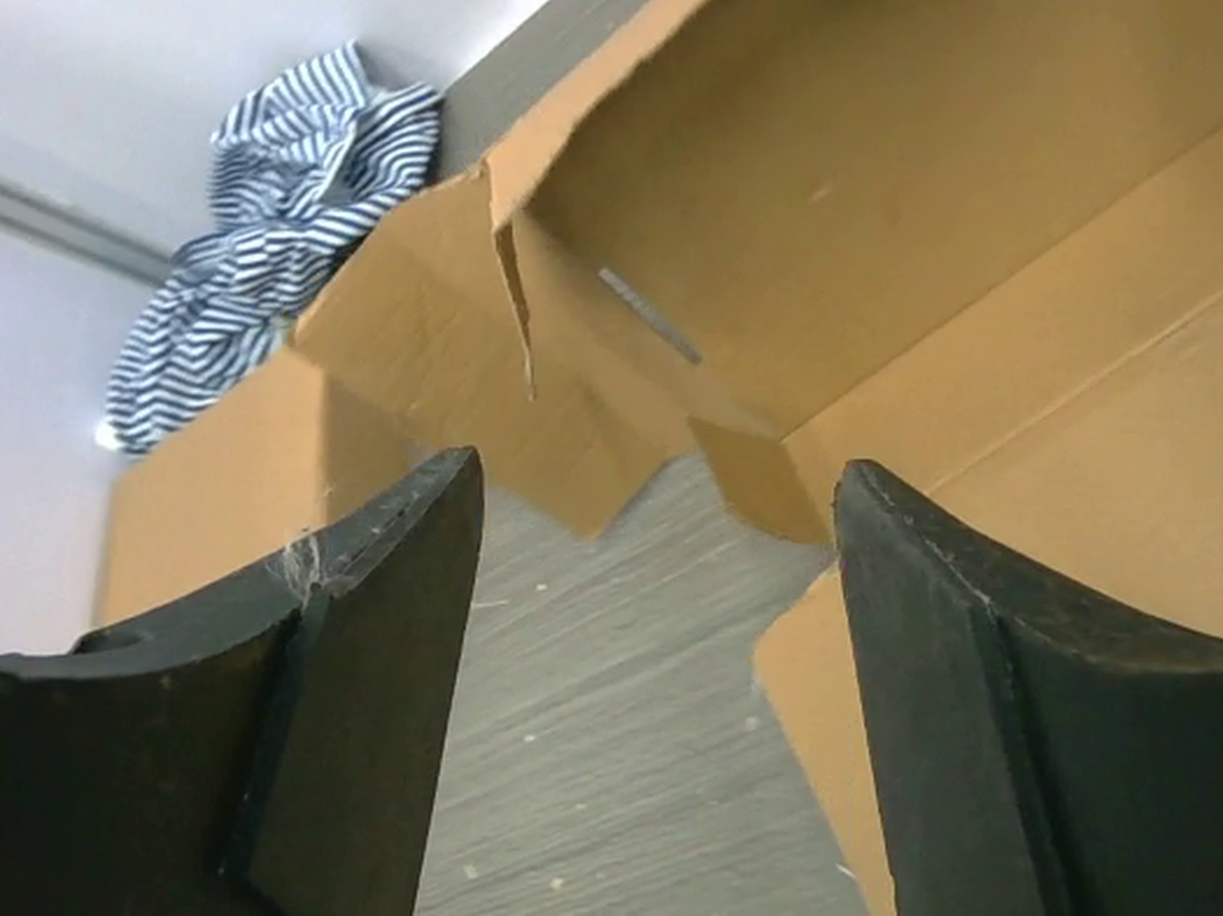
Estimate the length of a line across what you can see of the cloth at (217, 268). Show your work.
True span ≈ 32.3 cm
Endpoints: (107, 391), (380, 88)
Span in the image = √((380 - 107)² + (391 - 88)²) = 408 px
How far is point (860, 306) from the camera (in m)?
0.367
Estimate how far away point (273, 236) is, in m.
0.625
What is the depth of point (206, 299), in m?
0.666
